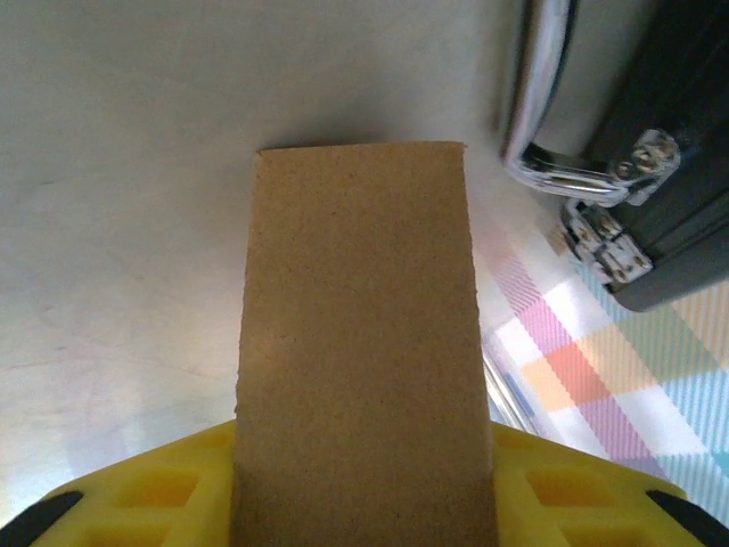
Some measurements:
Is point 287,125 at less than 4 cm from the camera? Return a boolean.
false
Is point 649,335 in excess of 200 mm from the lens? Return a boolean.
true
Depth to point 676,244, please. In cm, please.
13.6 cm
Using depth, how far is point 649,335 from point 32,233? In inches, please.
23.7 in
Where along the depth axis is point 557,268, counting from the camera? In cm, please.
46.8 cm
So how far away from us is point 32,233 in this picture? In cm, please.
7.7 cm
